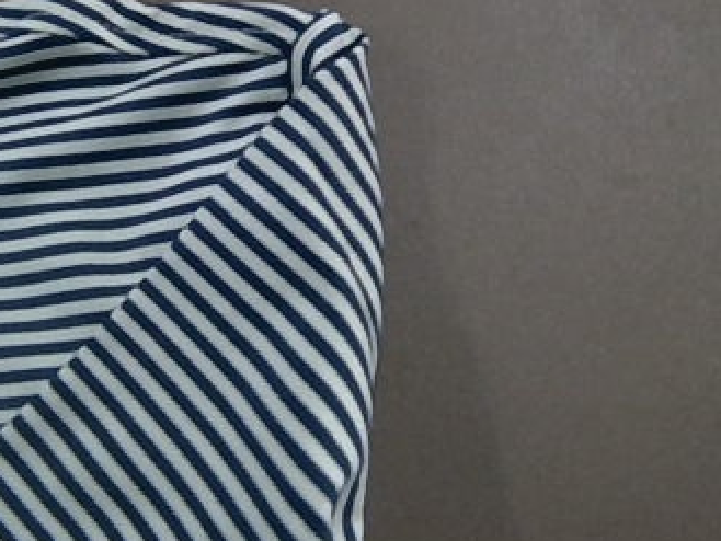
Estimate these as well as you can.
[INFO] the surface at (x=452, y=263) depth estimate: 23.2 centimetres.
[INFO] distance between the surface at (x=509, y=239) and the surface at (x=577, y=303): 2.0 centimetres.
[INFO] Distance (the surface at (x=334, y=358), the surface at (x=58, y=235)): 7.9 centimetres.
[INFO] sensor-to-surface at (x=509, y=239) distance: 23.3 centimetres.
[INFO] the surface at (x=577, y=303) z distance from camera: 22.7 centimetres.
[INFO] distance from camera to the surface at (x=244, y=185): 23.0 centimetres.
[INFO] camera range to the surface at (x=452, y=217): 23.6 centimetres.
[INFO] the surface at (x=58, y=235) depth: 24.1 centimetres.
